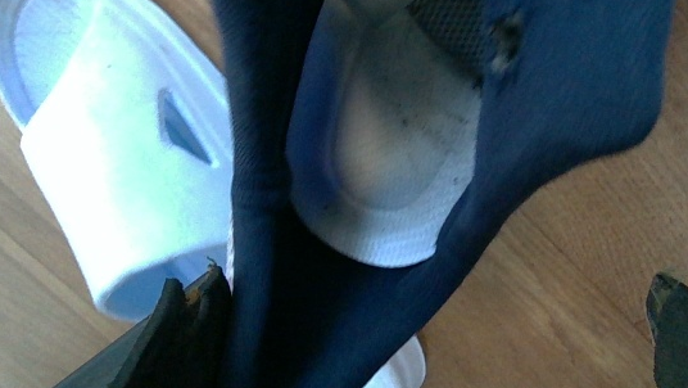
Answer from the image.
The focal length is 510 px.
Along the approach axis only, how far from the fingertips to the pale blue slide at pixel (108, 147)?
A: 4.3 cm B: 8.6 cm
B
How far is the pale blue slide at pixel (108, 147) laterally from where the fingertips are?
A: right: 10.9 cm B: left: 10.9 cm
B
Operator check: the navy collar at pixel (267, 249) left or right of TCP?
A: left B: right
A
